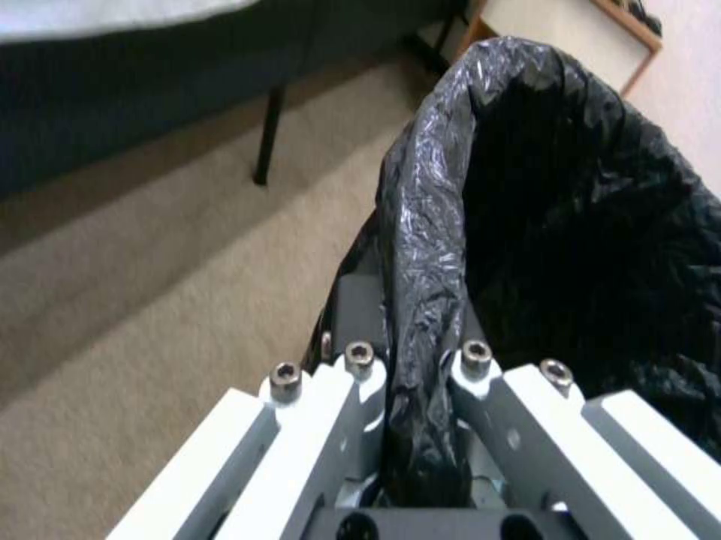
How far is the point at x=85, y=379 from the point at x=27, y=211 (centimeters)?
Roughly 21.1 cm in a straight line.

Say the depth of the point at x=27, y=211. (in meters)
Depth: 0.488 m.

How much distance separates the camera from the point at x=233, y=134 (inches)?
Its depth is about 29.2 in.

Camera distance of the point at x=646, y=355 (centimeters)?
Roughly 19.1 cm.

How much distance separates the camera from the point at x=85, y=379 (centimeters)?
The point at x=85, y=379 sits about 42.3 cm away.

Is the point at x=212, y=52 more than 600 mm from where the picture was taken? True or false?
False.

